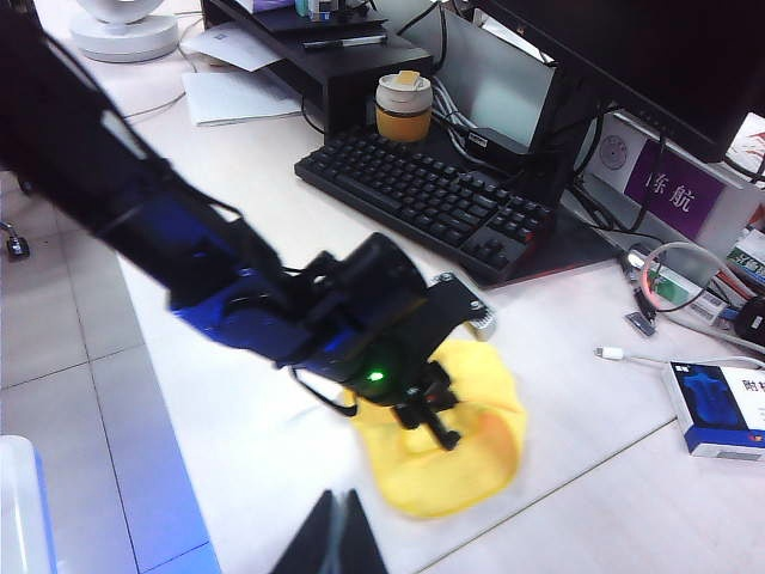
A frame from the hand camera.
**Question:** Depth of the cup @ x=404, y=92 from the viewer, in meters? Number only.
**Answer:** 0.790

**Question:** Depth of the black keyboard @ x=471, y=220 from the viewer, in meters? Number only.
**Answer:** 0.695

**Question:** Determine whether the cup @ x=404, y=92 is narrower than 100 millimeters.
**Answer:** yes

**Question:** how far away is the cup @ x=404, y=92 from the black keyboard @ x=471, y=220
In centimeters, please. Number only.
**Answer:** 23.4

